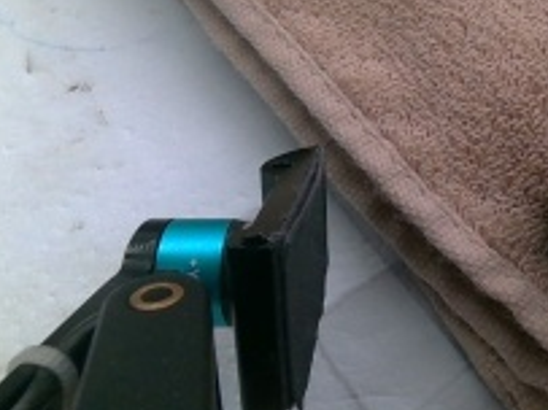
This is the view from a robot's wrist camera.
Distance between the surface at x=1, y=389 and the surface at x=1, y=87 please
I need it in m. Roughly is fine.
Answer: 0.10
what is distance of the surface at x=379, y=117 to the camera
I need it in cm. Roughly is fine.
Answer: 10
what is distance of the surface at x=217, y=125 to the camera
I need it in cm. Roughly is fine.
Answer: 13
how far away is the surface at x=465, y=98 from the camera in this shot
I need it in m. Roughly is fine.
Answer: 0.10
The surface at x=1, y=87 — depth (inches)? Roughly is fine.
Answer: 6
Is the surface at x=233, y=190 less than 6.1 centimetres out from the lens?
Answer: no
